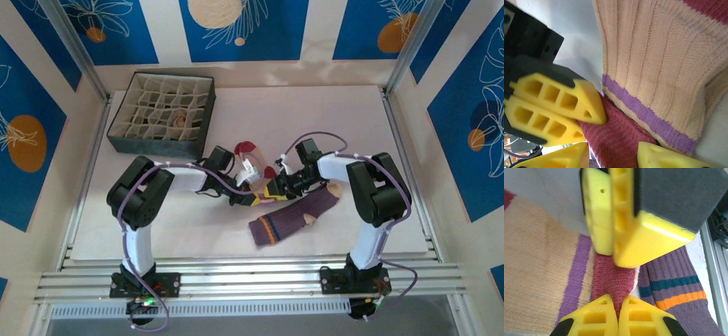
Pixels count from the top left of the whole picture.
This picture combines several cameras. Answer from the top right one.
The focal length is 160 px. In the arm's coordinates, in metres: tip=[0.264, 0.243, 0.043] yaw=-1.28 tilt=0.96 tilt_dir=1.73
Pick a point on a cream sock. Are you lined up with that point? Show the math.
Cream sock: pixel (656, 65)
Where the gripper would land if lowered straight down: (617, 148)
Offset right in the image ≈ 0.006 m
Offset up in the image ≈ 0.049 m
Image right, in the arm's axes = (cos(yaw), sin(yaw)) = (cos(-1.28), sin(-1.28)) = (0.287, -0.958)
Image up, in the arm's axes = (-sin(yaw), cos(yaw)) = (0.958, 0.287)
Move = offset right * image right + offset up * image up = 0.006 * (0.287, -0.958) + 0.049 * (0.958, 0.287) = (0.049, 0.008) m
Target = tip + move = (0.264, 0.243) + (0.049, 0.008) = (0.313, 0.251) m
Length of the move = sqrt(0.049^2 + 0.008^2) = 0.050 m
Lined up (within 0.02 m)? 0.050 >= 0.02, so no
